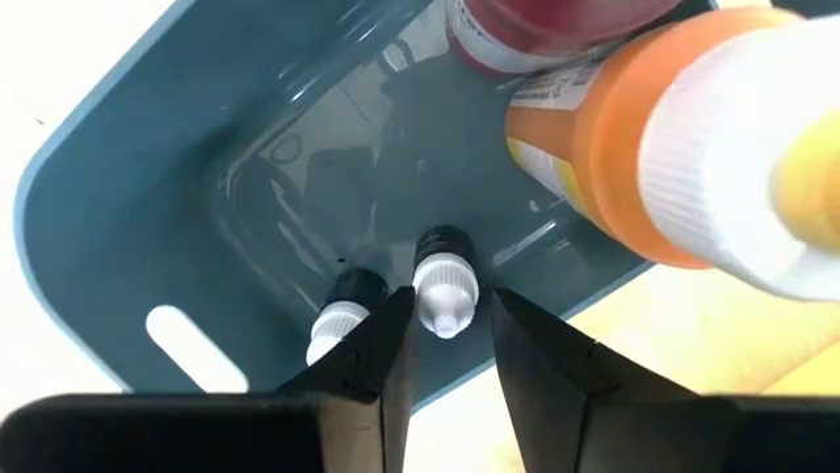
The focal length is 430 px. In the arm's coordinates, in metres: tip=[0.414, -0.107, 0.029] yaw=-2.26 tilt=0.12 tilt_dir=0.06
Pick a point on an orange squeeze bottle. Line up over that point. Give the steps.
Orange squeeze bottle: at (656, 146)
Spot straight below the gripper: (459, 306)
Gap right in the picture ≈ 0.021 m
Gap up in the picture ≈ 0.043 m
Picture right, in the arm's axes = (cos(yaw), sin(yaw)) = (cos(-2.26), sin(-2.26)) = (-0.636, -0.772)
Picture up, in the arm's axes = (-sin(yaw), cos(yaw)) = (0.772, -0.636)
Move = gap right · picture right + gap up · picture up = 0.021 · (-0.636, -0.772) + 0.043 · (0.772, -0.636) = (0.020, -0.044) m
New position = tip + move = (0.414, -0.107) + (0.020, -0.044) = (0.434, -0.151) m
Distance to move = √(0.020² + (-0.044)²) = 0.048 m
Lined up already (within 0.02 m)? 0.048 ≥ 0.02, so no
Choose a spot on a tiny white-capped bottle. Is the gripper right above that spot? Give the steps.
Tiny white-capped bottle: at (445, 281)
Spot straight below the gripper: (459, 306)
Gap right in the picture ≈ -0.003 m
Gap up in the picture ≈ 0.007 m
Picture right, in the arm's axes = (cos(yaw), sin(yaw)) = (cos(-2.26), sin(-2.26)) = (-0.636, -0.772)
Picture up, in the arm's axes = (-sin(yaw), cos(yaw)) = (0.772, -0.636)
Move = gap right · picture right + gap up · picture up = -0.003 · (-0.636, -0.772) + 0.007 · (0.772, -0.636) = (0.007, -0.002) m
New position = tip + move = (0.414, -0.107) + (0.007, -0.002) = (0.421, -0.109) m
Distance to move = √(0.007² + (-0.002)²) = 0.007 m
Lined up (within 0.02 m)? 0.007 < 0.02, so yes
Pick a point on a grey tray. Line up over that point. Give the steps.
Grey tray: at (198, 172)
Spot straight below the gripper: (459, 306)
Gap right in the picture ≈ -0.081 m
Gap up in the picture ≈ 0.029 m
Picture right, in the arm's axes = (cos(yaw), sin(yaw)) = (cos(-2.26), sin(-2.26)) = (-0.636, -0.772)
Picture up, in the arm's axes = (-sin(yaw), cos(yaw)) = (0.772, -0.636)
Move = gap right · picture right + gap up · picture up = -0.081 · (-0.636, -0.772) + 0.029 · (0.772, -0.636) = (0.074, 0.044) m
New position = tip + move = (0.414, -0.107) + (0.074, 0.044) = (0.488, -0.063) m
Distance to move = √(0.074² + 0.044²) = 0.086 m
Lined up already (within 0.02 m)? 0.086 ≥ 0.02, so no
